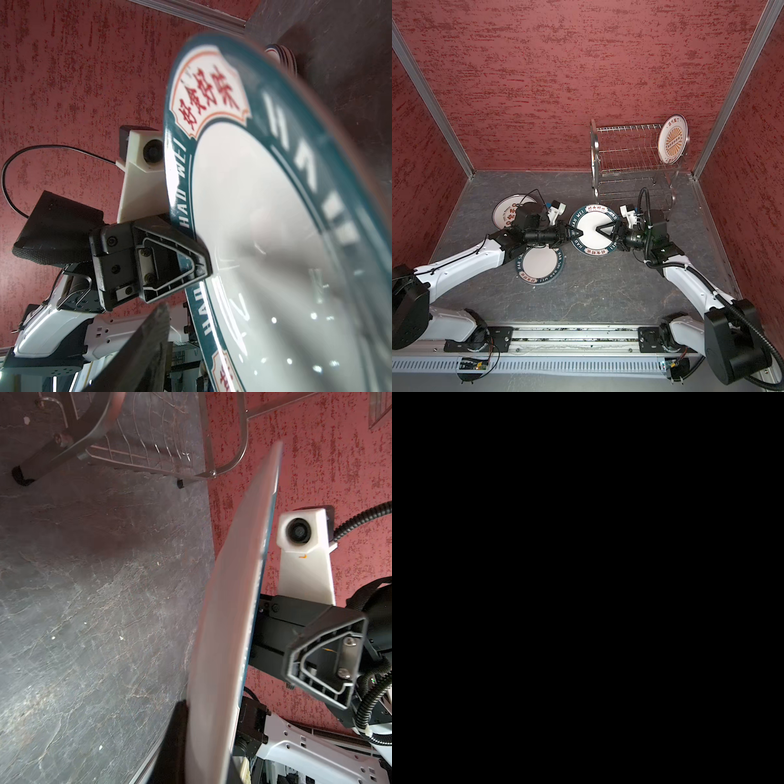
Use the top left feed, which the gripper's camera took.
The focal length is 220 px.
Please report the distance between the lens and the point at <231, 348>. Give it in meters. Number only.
0.139

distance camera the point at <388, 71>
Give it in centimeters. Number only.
20.6

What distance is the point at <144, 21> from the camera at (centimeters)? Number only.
69.7

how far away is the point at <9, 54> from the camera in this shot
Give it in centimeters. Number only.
67.3

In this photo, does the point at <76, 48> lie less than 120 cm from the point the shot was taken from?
Yes

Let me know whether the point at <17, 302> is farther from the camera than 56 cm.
Yes

